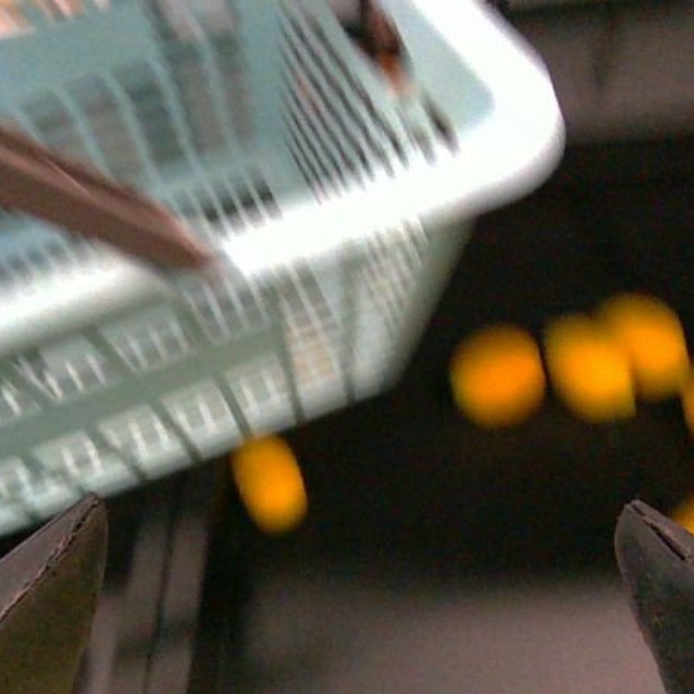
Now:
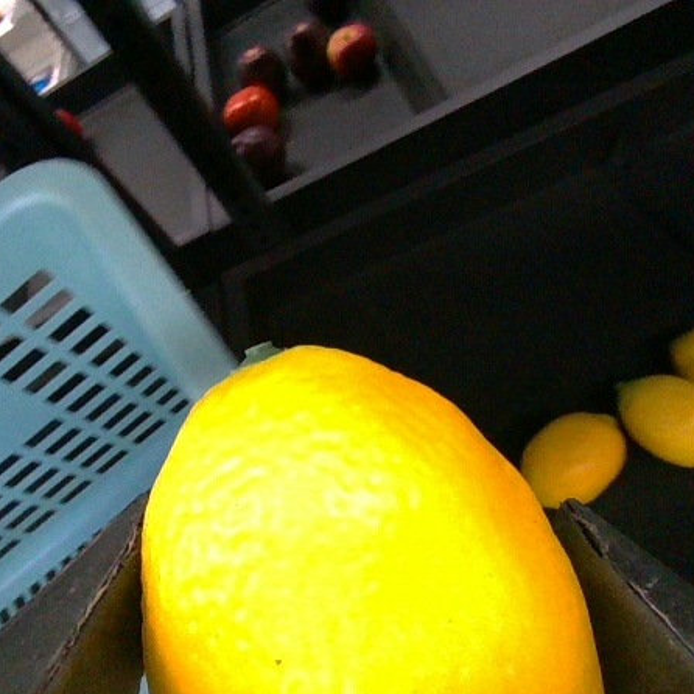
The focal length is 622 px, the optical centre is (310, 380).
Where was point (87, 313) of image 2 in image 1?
out of view
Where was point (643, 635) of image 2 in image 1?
on the gripper
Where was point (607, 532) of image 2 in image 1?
on the gripper
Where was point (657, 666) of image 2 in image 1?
on the gripper
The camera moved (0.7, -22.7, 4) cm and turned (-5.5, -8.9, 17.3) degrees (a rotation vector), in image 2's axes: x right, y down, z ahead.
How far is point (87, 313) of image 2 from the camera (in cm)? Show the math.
Same point in image 1: out of view, so can't triangulate
Depth by eye ~ 29.9 cm
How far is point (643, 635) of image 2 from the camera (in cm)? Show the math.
Same point in image 1: it moves with the camera, so can't triangulate
Depth by eye ~ 7.5 cm
